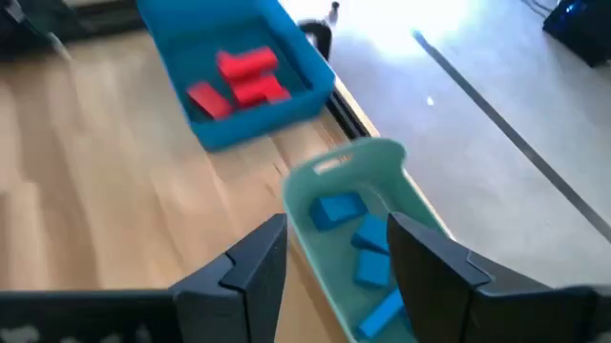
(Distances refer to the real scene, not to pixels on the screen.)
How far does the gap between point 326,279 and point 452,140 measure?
57.31 inches

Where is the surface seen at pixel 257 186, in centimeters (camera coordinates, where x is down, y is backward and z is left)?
(1.7, -37.6, 6.6)

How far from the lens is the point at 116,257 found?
0.313 metres

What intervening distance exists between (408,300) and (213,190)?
12.31 inches

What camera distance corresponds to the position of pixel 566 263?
1.298 metres

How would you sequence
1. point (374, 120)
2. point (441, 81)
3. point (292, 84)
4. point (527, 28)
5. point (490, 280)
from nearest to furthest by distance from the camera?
1. point (490, 280)
2. point (292, 84)
3. point (374, 120)
4. point (441, 81)
5. point (527, 28)

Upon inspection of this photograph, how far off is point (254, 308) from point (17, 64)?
0.557 m

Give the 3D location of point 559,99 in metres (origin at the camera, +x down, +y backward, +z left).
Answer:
(-0.441, -1.845, -1.494)

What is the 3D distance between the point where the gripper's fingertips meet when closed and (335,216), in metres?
0.229

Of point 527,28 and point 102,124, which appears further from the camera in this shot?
point 527,28

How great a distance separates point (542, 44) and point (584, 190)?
3.933 ft

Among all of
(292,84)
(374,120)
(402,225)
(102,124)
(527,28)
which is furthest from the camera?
(527,28)

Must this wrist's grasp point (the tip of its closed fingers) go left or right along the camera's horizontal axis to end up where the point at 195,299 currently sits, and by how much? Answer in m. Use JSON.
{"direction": "left", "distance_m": 0.026}

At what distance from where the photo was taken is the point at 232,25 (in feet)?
1.695

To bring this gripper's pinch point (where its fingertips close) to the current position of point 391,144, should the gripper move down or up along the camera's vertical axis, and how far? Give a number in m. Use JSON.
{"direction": "up", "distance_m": 0.049}

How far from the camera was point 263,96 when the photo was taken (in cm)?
39.7

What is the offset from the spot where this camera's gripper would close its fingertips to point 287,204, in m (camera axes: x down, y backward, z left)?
(0.014, -0.204, 0.035)

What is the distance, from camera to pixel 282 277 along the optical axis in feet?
0.308

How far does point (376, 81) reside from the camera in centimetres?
172.9

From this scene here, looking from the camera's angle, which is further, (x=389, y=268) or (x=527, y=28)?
(x=527, y=28)

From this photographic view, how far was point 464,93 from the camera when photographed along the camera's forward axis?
5.799ft

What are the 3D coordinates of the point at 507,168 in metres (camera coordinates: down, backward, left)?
(-0.022, -1.521, -0.968)

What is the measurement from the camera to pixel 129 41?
1.541ft

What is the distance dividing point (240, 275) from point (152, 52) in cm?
50.2

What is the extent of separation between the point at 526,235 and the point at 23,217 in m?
1.623

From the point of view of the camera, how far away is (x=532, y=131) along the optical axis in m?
1.677

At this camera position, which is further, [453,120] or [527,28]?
[527,28]
